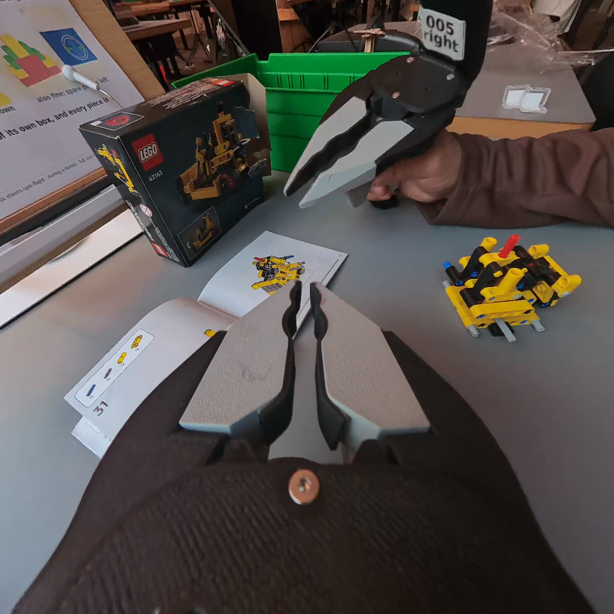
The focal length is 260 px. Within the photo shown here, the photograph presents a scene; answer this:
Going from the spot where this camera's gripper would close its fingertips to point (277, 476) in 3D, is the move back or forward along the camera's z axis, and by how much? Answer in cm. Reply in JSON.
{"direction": "back", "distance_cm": 10.1}

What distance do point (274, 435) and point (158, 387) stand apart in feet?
0.118

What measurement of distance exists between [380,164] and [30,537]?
316 millimetres

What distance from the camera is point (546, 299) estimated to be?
0.187 m

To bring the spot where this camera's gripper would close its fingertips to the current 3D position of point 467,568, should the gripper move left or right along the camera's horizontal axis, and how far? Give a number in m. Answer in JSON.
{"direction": "right", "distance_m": 0.025}

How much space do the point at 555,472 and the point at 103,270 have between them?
15.78 inches

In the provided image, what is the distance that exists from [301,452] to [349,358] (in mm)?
104

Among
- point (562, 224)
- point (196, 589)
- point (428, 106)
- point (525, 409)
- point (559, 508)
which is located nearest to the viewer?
point (196, 589)

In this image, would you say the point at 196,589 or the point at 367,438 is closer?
the point at 196,589

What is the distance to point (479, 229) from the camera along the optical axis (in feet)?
0.910

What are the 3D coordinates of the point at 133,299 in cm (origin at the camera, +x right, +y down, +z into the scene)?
(-16.5, -0.7, 24.5)

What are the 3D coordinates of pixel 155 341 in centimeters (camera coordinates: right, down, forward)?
(-10.7, 2.4, 18.1)

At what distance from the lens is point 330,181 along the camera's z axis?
19.9 centimetres

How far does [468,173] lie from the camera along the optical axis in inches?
9.56

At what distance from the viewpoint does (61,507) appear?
0.147 meters

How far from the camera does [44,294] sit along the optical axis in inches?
9.92

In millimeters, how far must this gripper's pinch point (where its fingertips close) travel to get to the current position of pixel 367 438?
101

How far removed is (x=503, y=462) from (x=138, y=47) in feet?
7.374

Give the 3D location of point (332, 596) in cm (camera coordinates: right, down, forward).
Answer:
(0.4, 4.3, 3.8)

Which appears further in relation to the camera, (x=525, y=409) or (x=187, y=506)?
(x=525, y=409)

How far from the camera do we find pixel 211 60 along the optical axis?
345.1cm

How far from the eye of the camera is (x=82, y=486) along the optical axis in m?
0.153

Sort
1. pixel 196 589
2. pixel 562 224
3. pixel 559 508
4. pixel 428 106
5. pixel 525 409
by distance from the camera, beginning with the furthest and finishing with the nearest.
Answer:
pixel 562 224, pixel 428 106, pixel 525 409, pixel 559 508, pixel 196 589

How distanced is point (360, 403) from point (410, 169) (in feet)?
0.803

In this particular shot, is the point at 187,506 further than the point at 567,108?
No

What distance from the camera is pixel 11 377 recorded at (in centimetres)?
20.1

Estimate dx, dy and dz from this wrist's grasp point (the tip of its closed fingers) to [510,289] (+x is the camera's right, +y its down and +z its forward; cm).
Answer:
(13.3, 0.4, 1.6)
